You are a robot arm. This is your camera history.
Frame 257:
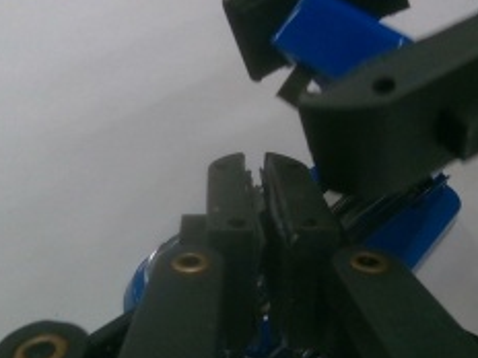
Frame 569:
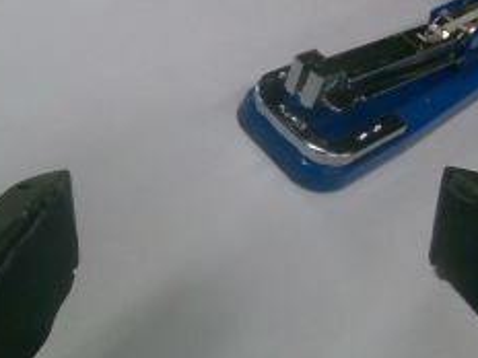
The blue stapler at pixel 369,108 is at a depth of 0.19 m.
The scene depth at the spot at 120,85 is 0.20 m.
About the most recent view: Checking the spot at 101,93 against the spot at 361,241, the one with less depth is the spot at 361,241.
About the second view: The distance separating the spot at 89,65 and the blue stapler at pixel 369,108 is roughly 0.13 m.
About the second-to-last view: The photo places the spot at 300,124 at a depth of 0.22 m.
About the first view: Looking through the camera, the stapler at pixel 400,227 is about 0.16 m away.
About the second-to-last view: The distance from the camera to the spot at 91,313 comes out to 0.13 m.
